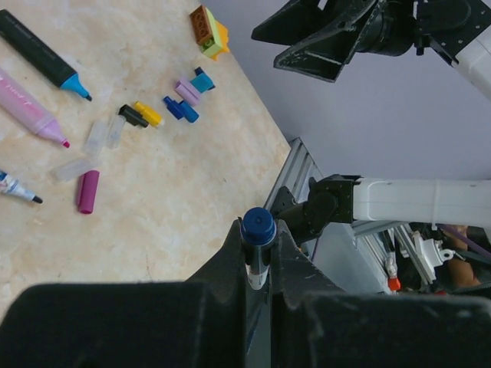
Question: open gripper how much for the blue cap near [257, 226]?
Answer: Something like 1.1 cm.

Question: If you measured straight from the lilac cap near [85, 197] to the blue cap near [257, 226] with a ruler, what would you get?
Answer: approx 24.2 cm

Question: Of the lilac cap near [85, 197] and the blue cap near [257, 226], which is a longer way from the camera?
Answer: The lilac cap, by depth.

